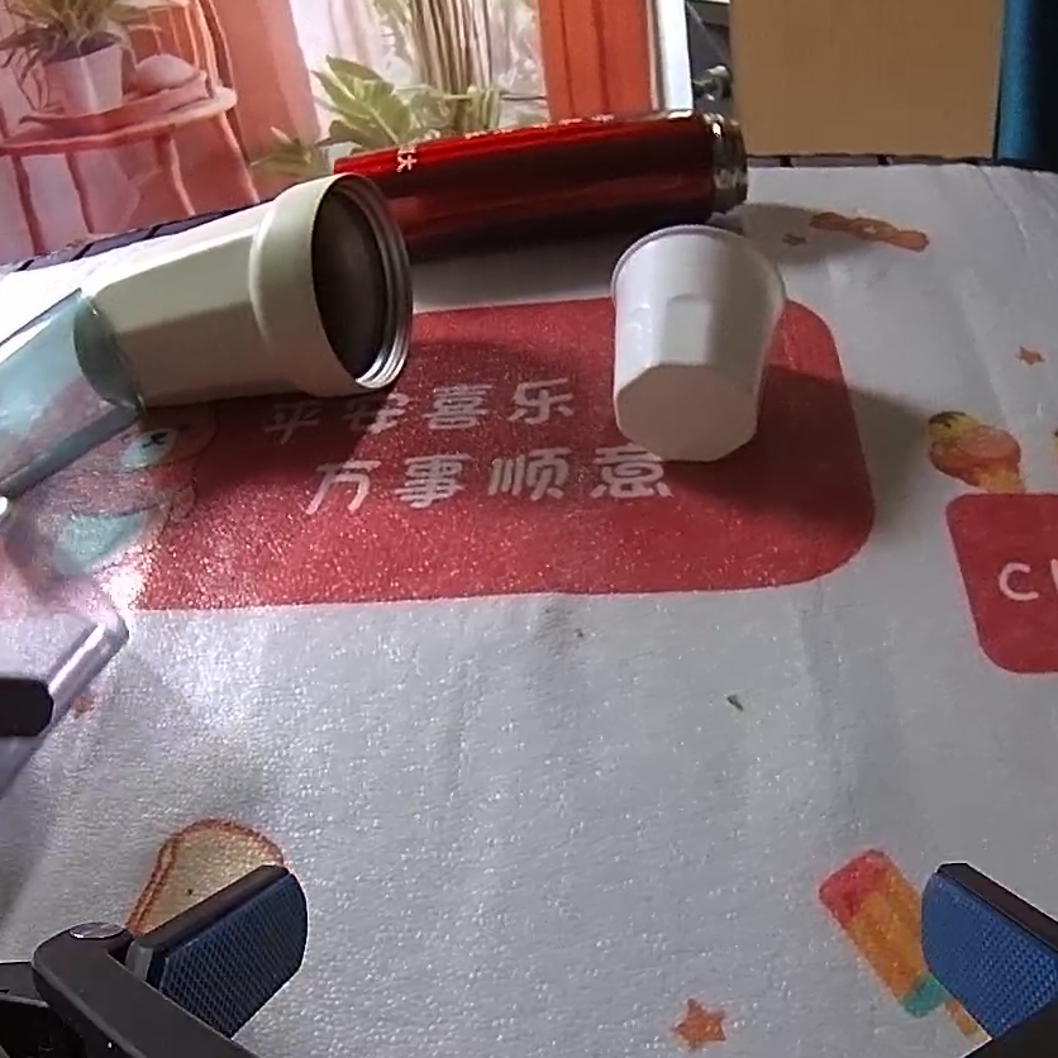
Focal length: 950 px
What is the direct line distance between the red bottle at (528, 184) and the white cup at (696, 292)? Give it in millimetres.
Approximately 156 millimetres.
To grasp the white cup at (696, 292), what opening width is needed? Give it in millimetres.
Approximately 51 millimetres.
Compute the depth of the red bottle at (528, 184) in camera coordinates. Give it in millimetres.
Approximately 401 millimetres.
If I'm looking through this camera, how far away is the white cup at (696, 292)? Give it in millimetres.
Approximately 300 millimetres.
